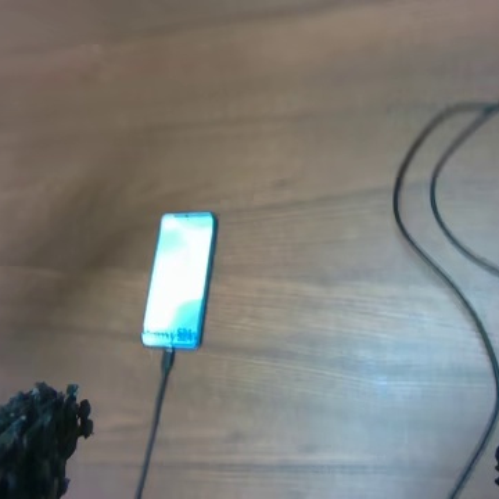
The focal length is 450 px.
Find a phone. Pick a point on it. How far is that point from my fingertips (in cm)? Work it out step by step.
Where the fingertips would meet: at (293, 412), depth ≈ 9.5 cm
Phone: at (189, 229), depth ≈ 54.4 cm
Forward = object depth − fingertip depth = 54.4 − 9.5 = 44.9 cm
Right of the fingertips ≈ -12.7 cm
Down from the fingertips ≈ -5.7 cm
Distance = √(forward² + right² + down²) = √(44.9² + (-12.7)² + (-5.7)²) = 47.0 cm
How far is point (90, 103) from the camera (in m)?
0.67
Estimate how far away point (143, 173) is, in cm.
60.1
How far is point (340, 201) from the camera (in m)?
0.51
